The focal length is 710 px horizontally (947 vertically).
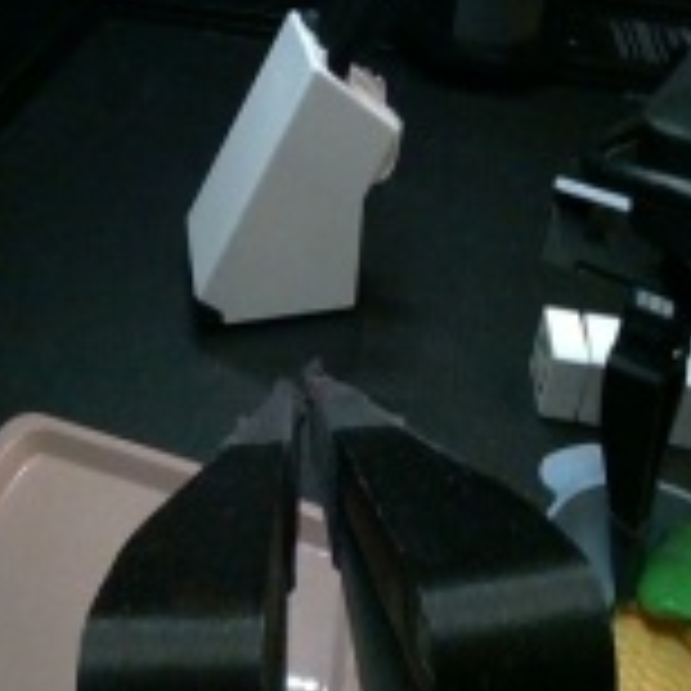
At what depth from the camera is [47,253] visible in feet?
1.720

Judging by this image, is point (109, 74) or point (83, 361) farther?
point (109, 74)

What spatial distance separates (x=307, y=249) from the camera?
464mm

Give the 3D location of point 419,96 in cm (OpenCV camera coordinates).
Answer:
(7.2, -18.5, 69.3)

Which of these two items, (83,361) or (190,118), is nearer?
(83,361)

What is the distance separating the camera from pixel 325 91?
1.352ft

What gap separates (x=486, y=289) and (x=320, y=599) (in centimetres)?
24.4

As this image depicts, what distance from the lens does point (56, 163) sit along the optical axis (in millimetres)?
594

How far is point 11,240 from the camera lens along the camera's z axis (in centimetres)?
53.1

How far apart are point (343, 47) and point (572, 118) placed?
1.154 feet

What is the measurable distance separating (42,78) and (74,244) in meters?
0.225

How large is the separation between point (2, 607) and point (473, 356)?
30.7cm

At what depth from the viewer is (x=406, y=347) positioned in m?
0.483

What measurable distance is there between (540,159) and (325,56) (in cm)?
28.9

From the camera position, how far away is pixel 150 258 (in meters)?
0.528

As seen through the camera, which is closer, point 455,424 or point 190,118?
point 455,424

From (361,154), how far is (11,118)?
38.7cm

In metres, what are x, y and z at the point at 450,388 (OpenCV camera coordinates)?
(0.067, 0.020, 0.463)

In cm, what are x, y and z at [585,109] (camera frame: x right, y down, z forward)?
(23.4, -17.3, 69.7)

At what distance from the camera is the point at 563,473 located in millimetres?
377

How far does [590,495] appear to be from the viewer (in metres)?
0.330
